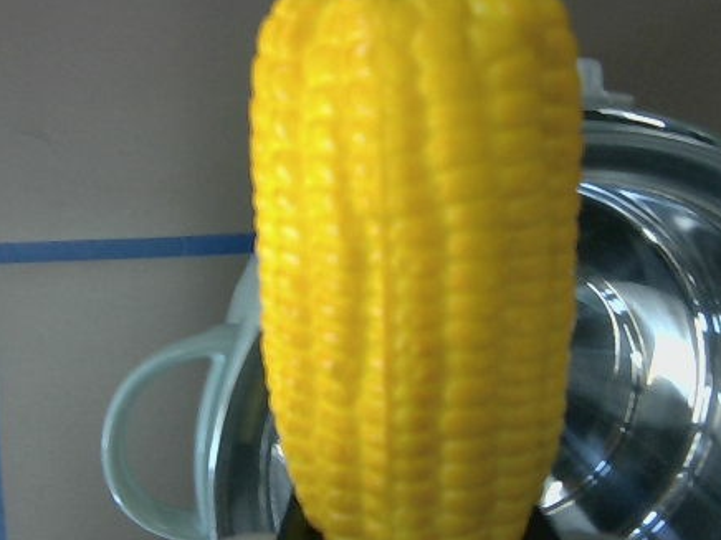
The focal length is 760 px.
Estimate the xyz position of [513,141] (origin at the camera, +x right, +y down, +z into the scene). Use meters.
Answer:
(0.020, -0.017, 0.099)

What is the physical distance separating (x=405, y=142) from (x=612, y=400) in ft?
0.99

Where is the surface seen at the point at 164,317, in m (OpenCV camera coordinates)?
(-0.095, 0.023, 0.371)

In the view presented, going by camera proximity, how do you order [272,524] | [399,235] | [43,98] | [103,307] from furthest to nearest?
1. [103,307]
2. [43,98]
3. [272,524]
4. [399,235]

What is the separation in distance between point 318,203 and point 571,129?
0.04m

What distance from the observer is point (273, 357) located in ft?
0.38

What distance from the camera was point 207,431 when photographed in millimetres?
239

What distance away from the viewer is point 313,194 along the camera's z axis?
0.10 metres

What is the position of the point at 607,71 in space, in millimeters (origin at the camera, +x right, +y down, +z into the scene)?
(120, -96, 367)

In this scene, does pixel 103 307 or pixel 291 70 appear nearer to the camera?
pixel 291 70

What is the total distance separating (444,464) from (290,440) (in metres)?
0.02

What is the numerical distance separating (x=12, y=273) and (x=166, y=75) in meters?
0.12

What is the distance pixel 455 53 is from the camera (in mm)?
95

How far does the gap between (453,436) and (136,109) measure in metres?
0.28

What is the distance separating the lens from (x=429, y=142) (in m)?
0.10

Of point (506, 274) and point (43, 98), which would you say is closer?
point (506, 274)

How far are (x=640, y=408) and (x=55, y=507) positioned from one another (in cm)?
28.7

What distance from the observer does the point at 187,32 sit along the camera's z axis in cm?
34.5

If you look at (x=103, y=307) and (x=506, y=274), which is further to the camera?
(x=103, y=307)

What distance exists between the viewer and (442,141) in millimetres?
96

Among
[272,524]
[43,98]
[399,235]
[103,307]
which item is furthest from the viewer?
[103,307]

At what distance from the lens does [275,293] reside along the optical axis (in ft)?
0.37

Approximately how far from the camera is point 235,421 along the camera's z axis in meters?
0.24
